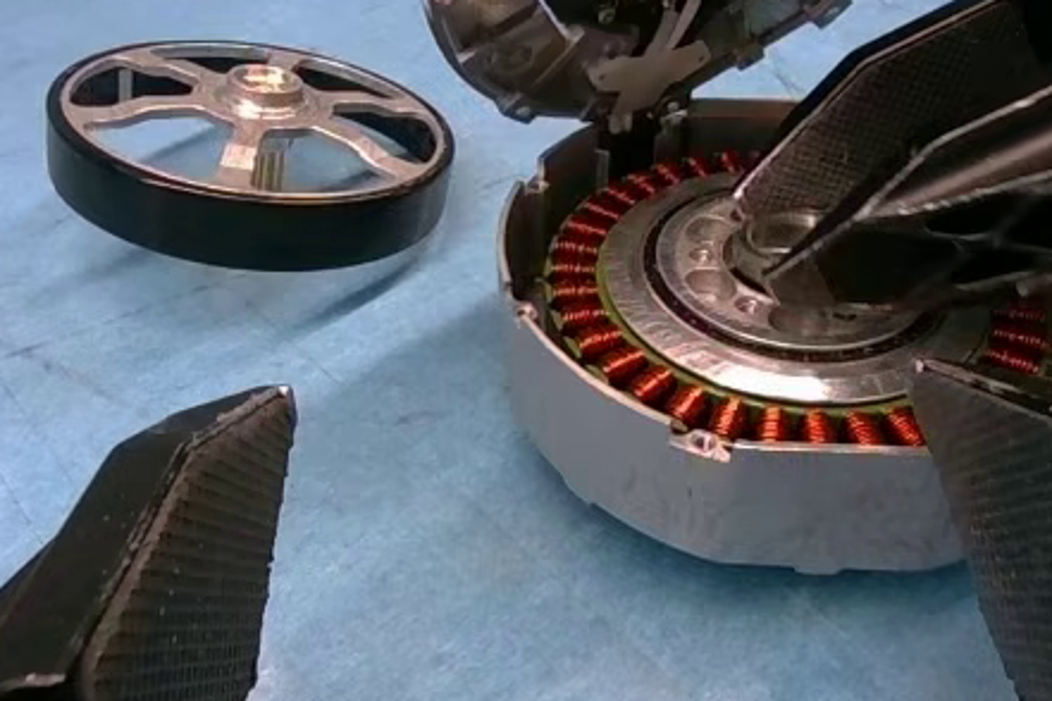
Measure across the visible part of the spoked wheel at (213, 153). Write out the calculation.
True size ≈ 7.5 cm
Opposite edges: (48, 146), (449, 165)
Size in pixels = √((449 − 48)² + (165 − 146)²) = 401 px
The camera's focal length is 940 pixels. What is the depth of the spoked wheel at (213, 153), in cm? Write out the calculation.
Distance from the camera = focal length × true size / size in pixels = 940 × 7.5 / 401 = 17.6 cm
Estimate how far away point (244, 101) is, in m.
0.190
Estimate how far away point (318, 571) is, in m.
0.139
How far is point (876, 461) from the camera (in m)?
0.114
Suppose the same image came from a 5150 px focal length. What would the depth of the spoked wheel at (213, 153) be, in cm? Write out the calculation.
Distance from the camera = focal length × true size / size in pixels = 5150 × 7.5 / 401 = 96.3 cm
